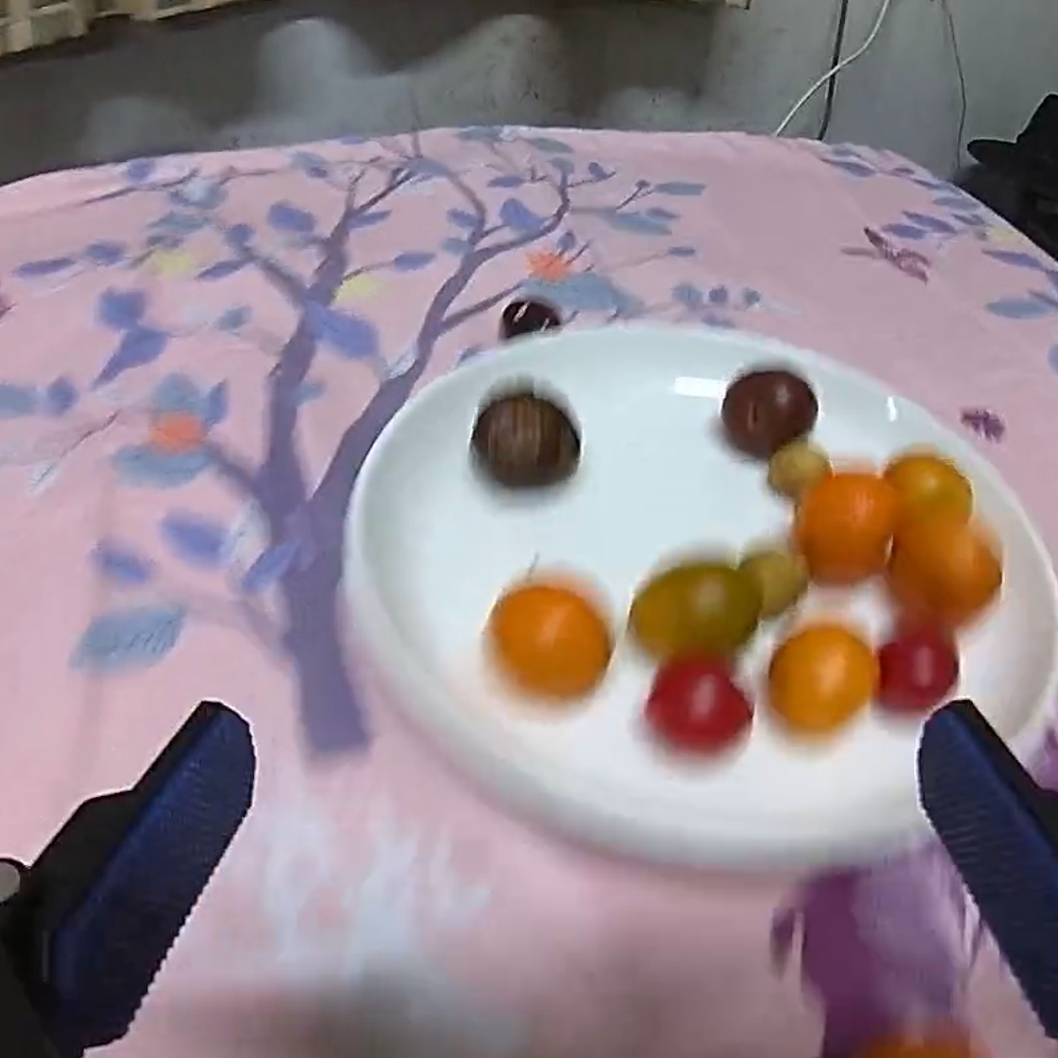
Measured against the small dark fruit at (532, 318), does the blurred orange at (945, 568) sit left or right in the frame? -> right
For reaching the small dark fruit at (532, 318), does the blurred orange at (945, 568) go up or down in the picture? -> up
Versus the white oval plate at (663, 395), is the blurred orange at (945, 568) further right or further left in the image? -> right
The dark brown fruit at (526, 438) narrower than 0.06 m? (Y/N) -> Y
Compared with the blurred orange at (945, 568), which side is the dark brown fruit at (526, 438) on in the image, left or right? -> left
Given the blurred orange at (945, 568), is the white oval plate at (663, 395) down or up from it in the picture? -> up
